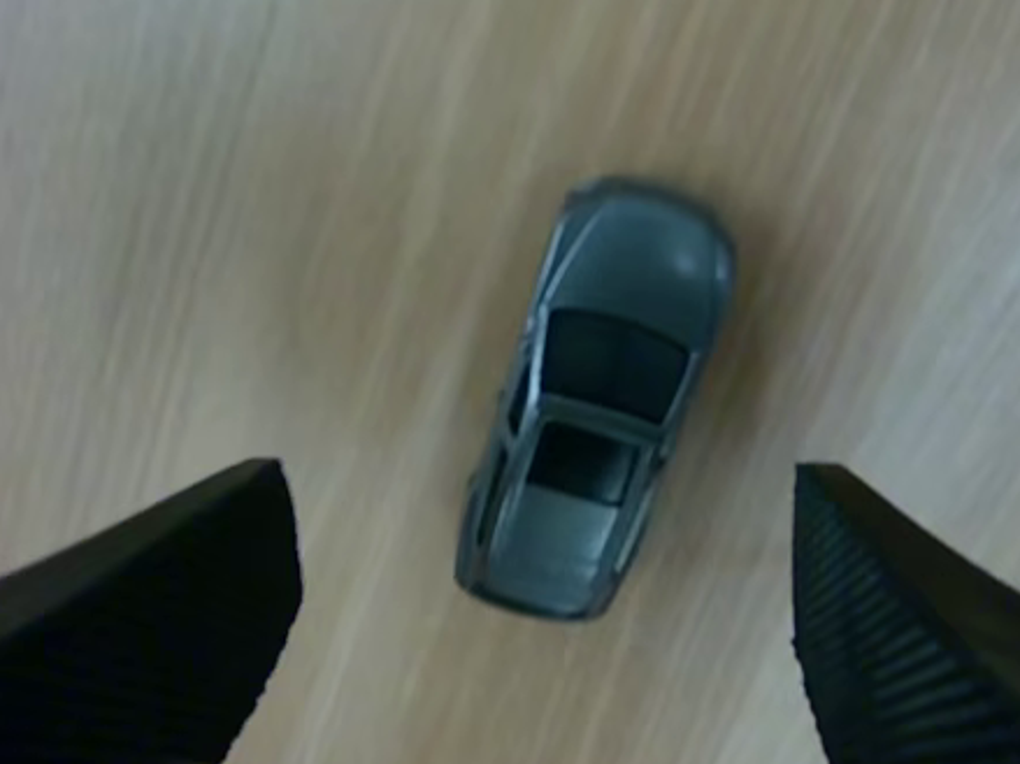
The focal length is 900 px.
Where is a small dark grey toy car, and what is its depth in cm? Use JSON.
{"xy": [642, 263], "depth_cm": 12.1}
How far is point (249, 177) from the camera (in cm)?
13.2
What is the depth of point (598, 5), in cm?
12.5
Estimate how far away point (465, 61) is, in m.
0.127
